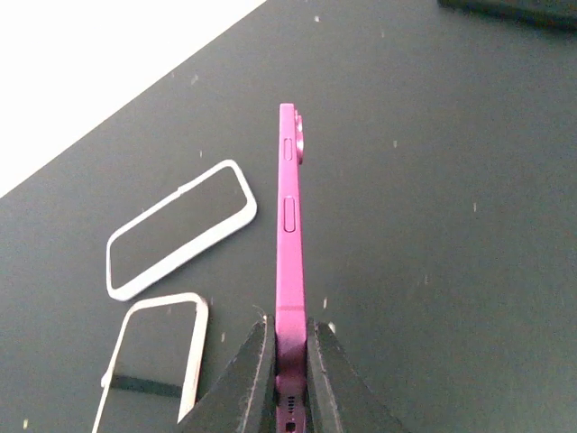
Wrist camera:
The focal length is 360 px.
Out of point (423, 215) and the pink phone at pixel (290, 225), the one further from the camera is point (423, 215).
Out of point (396, 75) and point (385, 264), the one further from the camera is point (396, 75).
Out of point (358, 336) and point (246, 194), the one further from the camera is point (246, 194).
Out of point (517, 139) and point (193, 41), the one further from the camera is point (193, 41).
A straight line from point (246, 194) to the pink phone at pixel (290, 225) would be 20 centimetres long.
Point (517, 139) lies at a distance from point (358, 336) of about 17 centimetres.
The distance from point (423, 215) to point (193, 41) is 45 centimetres.
